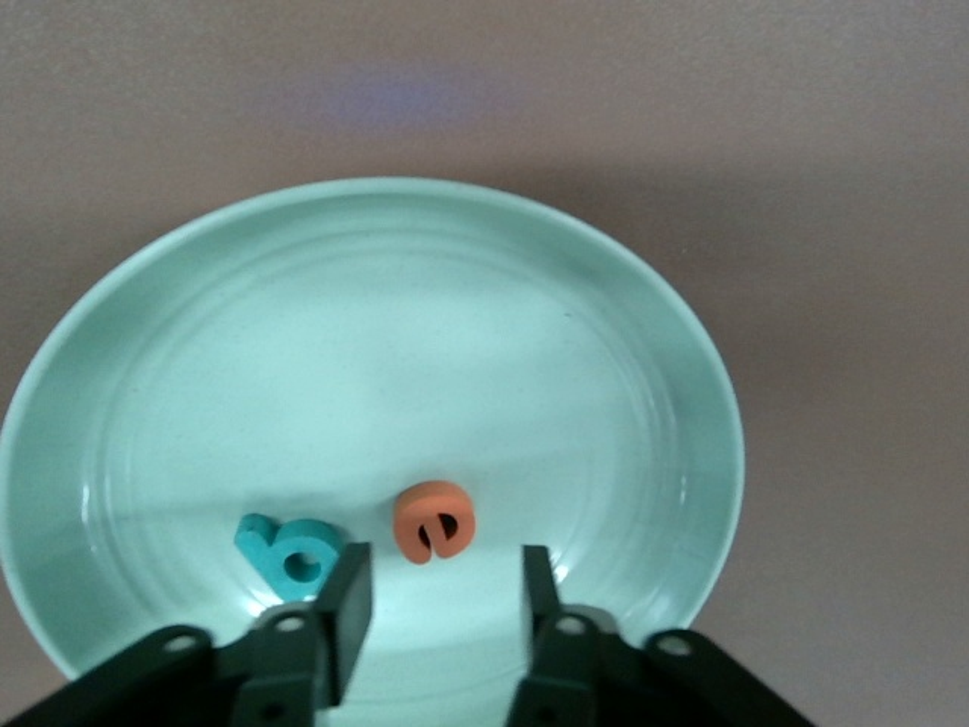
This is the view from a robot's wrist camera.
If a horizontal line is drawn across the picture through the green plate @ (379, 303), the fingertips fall below it.
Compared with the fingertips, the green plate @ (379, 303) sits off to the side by 18 millimetres left.
